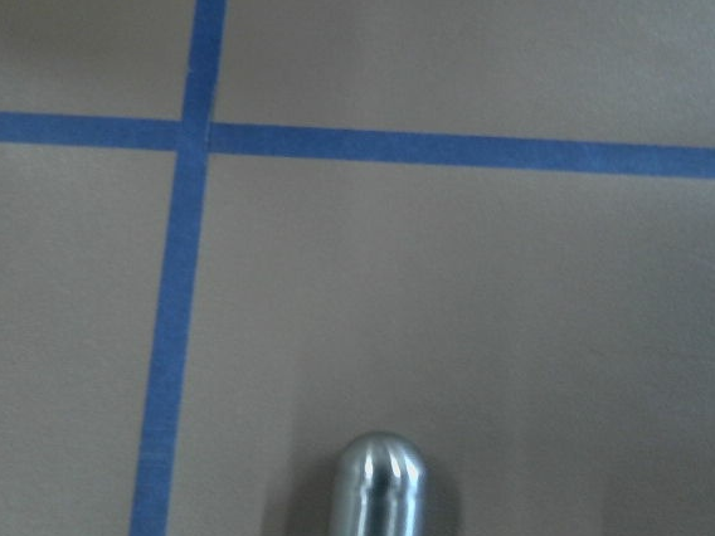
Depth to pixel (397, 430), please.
16.2 cm
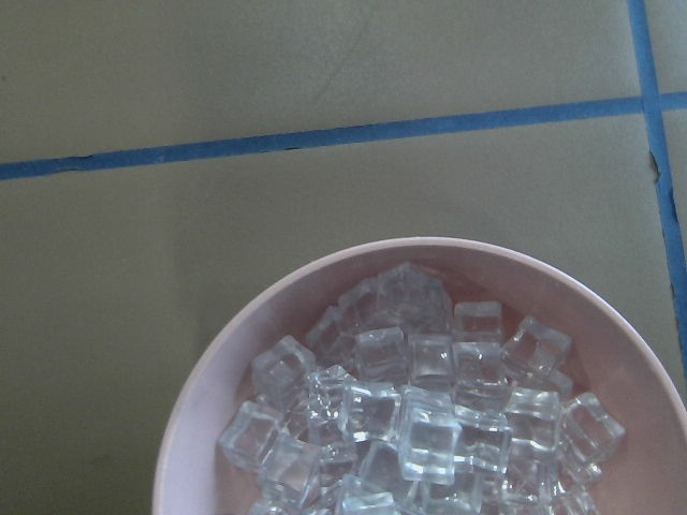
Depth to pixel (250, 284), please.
28.7 cm
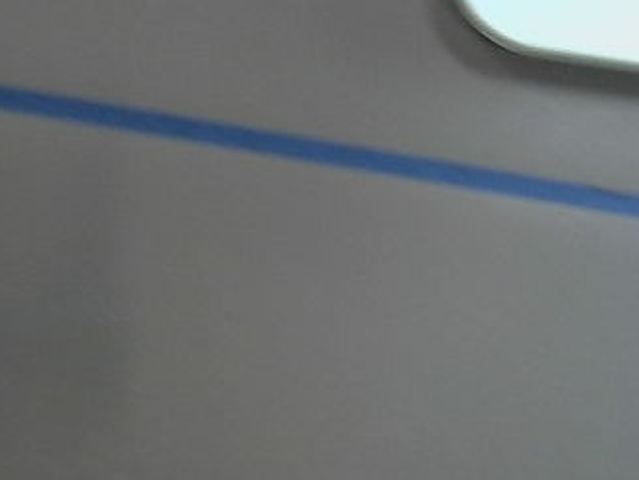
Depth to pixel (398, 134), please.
36.7 cm
